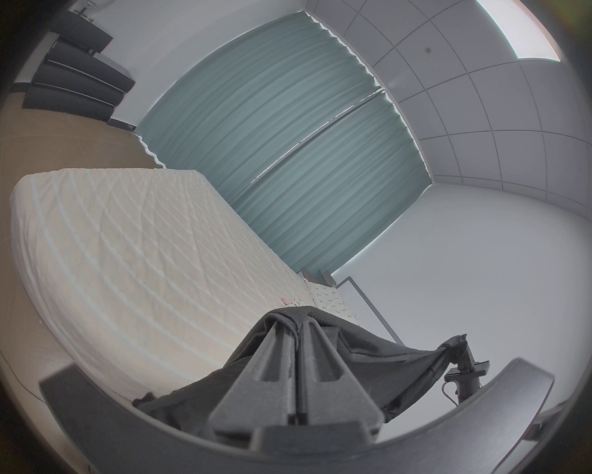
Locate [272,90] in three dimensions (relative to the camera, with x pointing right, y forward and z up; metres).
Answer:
(-0.263, 1.423, 1.677)

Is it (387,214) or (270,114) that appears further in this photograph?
(387,214)

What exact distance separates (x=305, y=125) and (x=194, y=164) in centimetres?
135.5

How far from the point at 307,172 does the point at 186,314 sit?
1764 mm

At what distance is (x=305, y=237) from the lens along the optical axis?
204.4cm

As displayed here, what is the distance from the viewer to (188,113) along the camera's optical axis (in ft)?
4.483

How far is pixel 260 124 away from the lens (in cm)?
154.6

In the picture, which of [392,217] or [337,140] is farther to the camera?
[392,217]

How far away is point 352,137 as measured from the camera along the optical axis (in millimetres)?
1713

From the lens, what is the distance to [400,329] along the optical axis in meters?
1.057

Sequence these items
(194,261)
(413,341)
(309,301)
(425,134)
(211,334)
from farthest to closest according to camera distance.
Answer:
1. (425,134)
2. (309,301)
3. (413,341)
4. (194,261)
5. (211,334)

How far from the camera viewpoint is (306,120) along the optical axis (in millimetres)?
1588

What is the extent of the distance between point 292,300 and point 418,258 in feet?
4.561

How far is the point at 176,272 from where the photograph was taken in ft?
1.533

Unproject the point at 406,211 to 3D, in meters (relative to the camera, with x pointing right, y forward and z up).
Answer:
(1.670, 2.097, 0.380)

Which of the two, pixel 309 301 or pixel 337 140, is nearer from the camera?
pixel 309 301

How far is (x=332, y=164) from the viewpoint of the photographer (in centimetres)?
179.1

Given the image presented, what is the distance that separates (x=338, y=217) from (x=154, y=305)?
1.979m

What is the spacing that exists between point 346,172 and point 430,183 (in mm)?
1585

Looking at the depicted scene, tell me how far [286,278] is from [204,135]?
5.916 feet

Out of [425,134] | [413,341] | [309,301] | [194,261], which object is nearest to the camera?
[194,261]

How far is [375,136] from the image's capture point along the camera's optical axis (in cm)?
173.5

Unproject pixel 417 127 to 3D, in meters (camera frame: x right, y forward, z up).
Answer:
(1.695, 1.598, 1.506)
